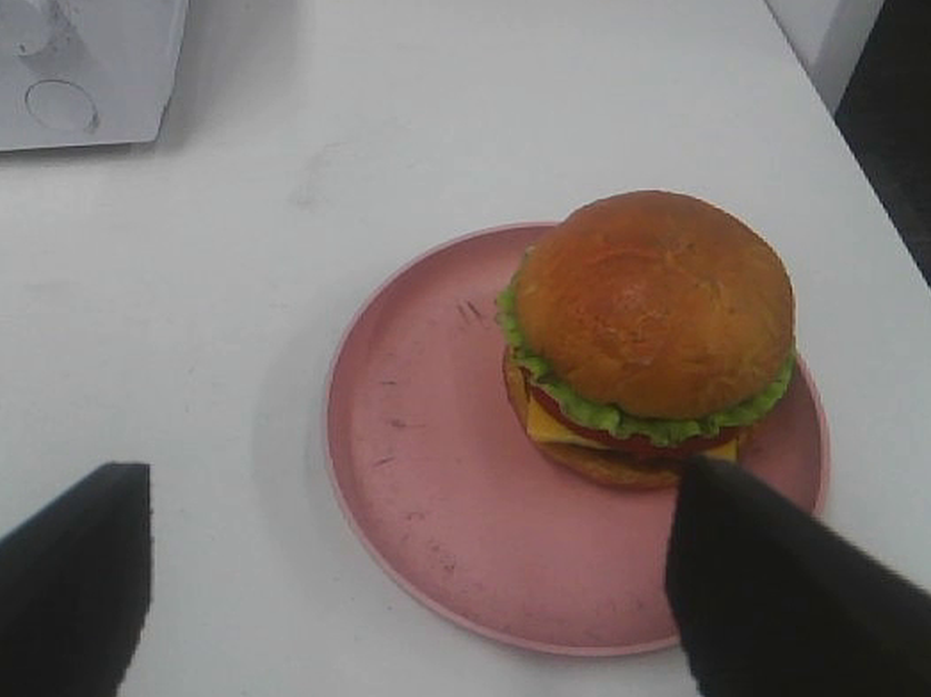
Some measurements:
The side offset from the fingertips to the burger at (652, 329) works out to 90 millimetres to the right.
From the lens, the round pink plate at (429, 486) is about 377 millimetres away.
Aligning the TCP with the round pink plate at (429, 486) requires a shift to the right.
Counting only the direction the gripper points, the burger at (652, 329) is ahead of the jaw tips by 190 millimetres.
